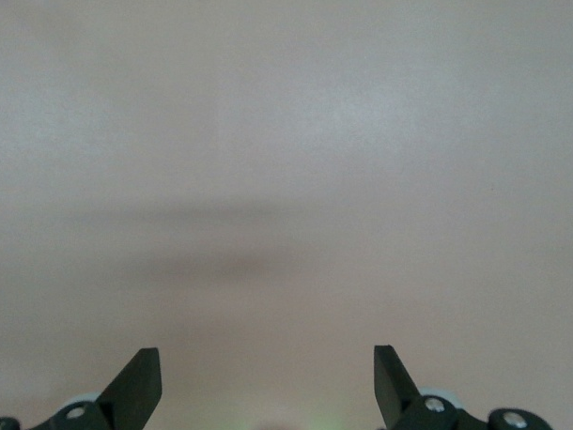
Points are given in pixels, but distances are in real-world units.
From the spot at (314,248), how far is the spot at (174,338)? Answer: around 31.5 centimeters
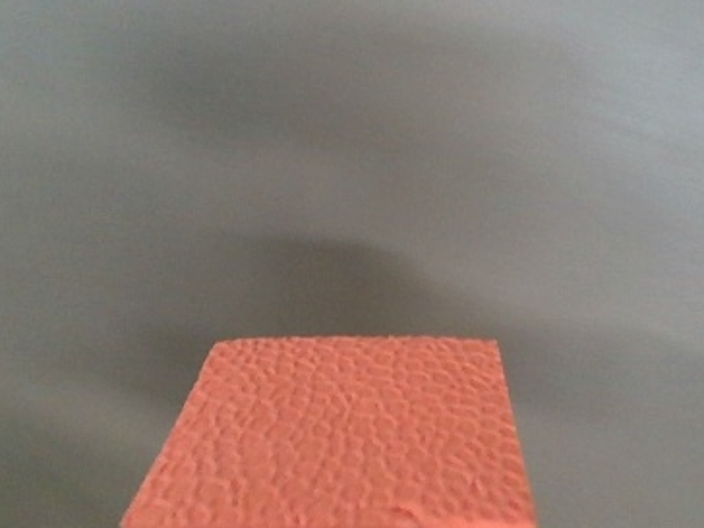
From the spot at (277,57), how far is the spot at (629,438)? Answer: around 15.3 centimeters
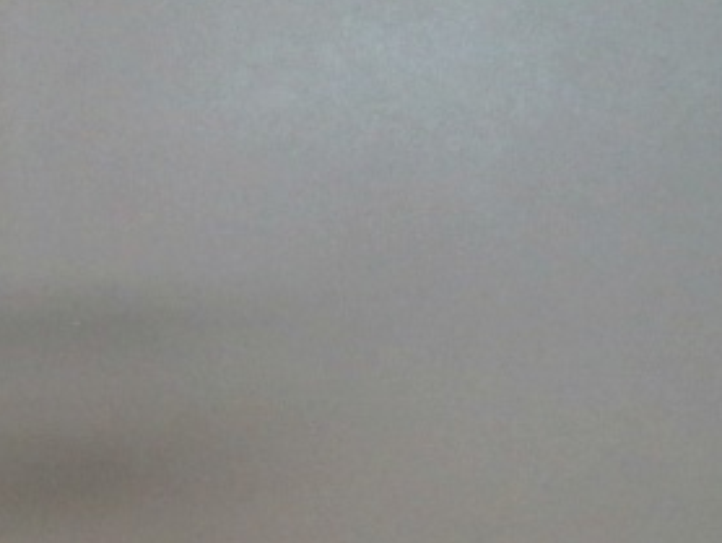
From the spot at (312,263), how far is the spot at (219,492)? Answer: around 15.9 centimeters
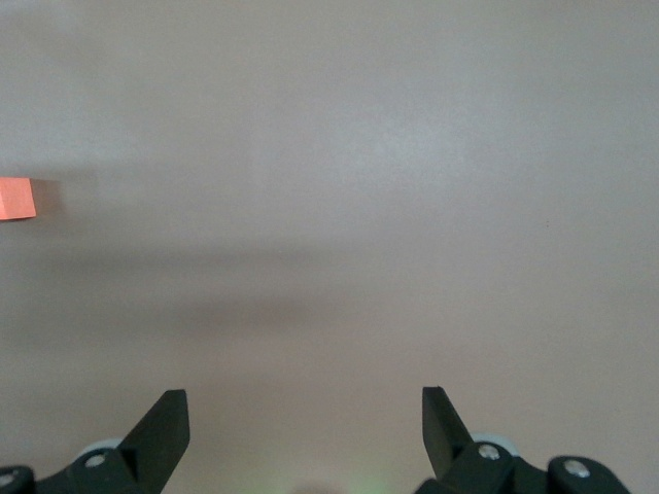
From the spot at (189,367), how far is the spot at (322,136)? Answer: around 44.7 centimeters
